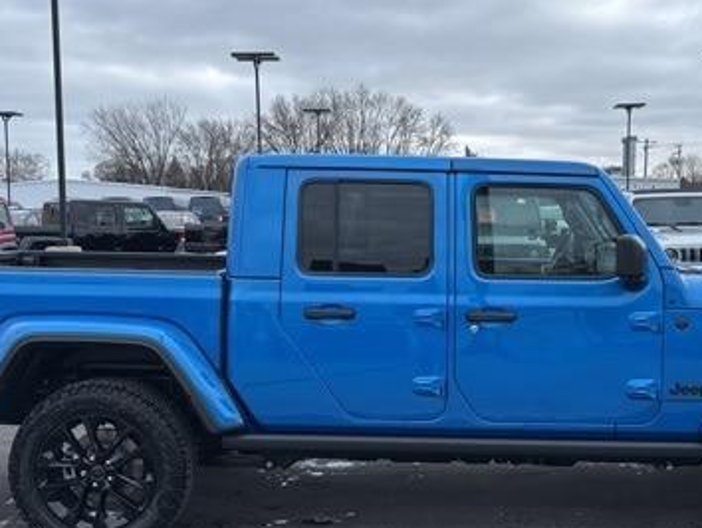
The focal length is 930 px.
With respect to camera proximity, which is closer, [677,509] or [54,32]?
[677,509]

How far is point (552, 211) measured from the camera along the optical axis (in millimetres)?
4363

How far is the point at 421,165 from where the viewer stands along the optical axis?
14.6ft

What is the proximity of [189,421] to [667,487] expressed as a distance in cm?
282

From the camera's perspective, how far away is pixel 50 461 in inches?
177

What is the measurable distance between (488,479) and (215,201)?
36269 mm

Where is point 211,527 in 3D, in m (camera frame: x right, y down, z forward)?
(-0.72, 1.37, 4.89)

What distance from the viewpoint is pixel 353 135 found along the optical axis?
6318 centimetres

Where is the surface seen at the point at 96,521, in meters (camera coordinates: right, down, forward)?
(-1.21, 1.23, 4.52)

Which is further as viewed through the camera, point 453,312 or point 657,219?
point 657,219

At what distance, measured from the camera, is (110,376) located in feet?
15.6

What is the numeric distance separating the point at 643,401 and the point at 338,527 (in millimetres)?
1718

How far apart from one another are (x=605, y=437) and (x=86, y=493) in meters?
2.49

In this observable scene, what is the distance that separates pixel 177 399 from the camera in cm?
470

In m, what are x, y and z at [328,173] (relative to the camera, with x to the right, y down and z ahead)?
(-0.11, -0.43, 4.48)

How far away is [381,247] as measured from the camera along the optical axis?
4.42m

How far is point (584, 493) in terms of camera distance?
208 inches

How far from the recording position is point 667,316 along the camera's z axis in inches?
166

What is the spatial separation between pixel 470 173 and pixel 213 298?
4.44 ft

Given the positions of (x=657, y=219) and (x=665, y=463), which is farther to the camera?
(x=657, y=219)

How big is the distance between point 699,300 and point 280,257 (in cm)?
197
